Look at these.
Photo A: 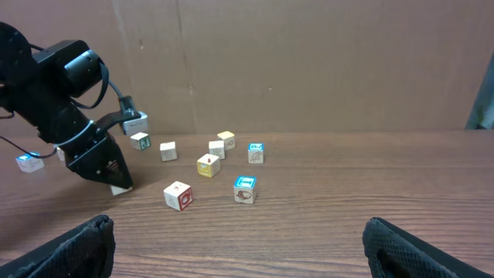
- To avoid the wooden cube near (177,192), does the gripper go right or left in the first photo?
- right
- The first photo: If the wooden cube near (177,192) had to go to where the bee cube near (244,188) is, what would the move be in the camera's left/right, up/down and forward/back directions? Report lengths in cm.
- right 10.0 cm, up 0.6 cm, forward 0.4 cm
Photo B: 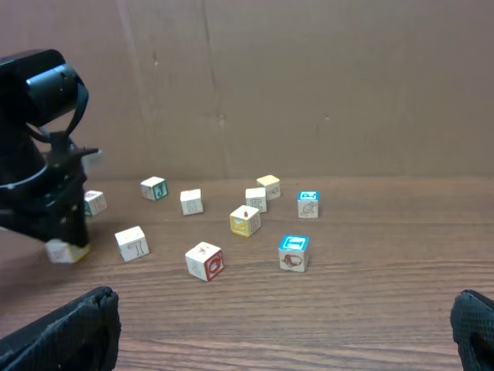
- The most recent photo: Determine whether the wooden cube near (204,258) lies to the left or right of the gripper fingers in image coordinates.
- left
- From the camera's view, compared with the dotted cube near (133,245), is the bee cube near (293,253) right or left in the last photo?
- right
